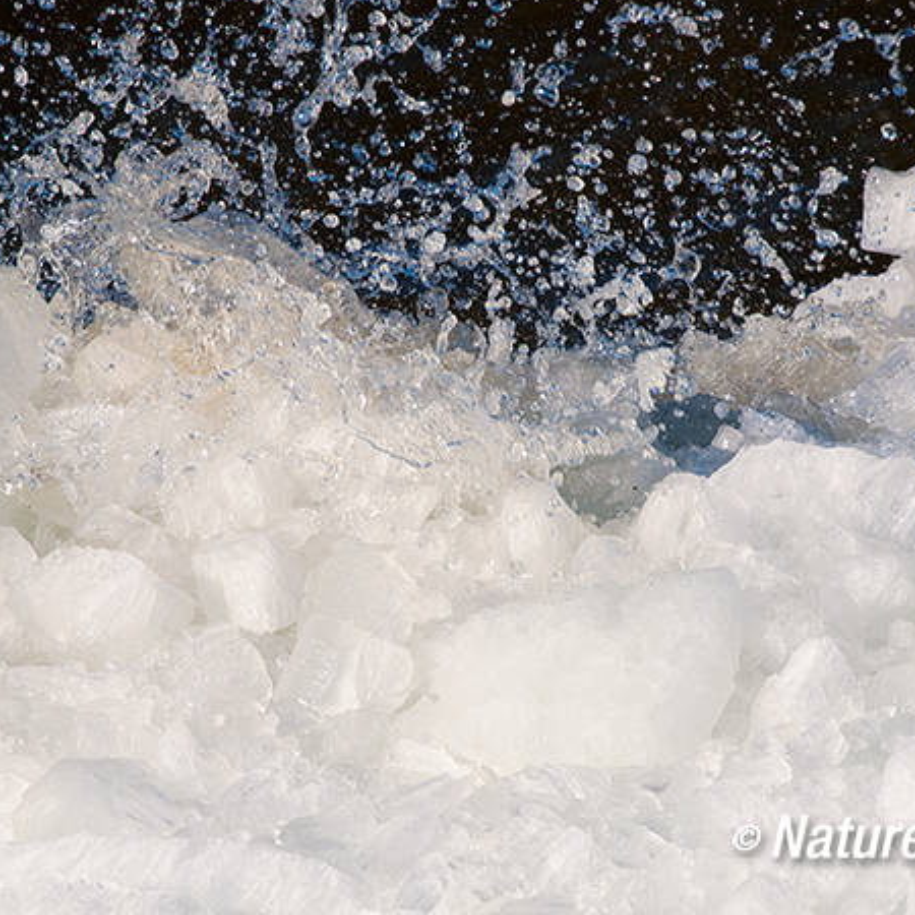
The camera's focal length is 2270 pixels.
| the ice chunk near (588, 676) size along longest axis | 0.29 metres |
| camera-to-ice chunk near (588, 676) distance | 1.92 metres |
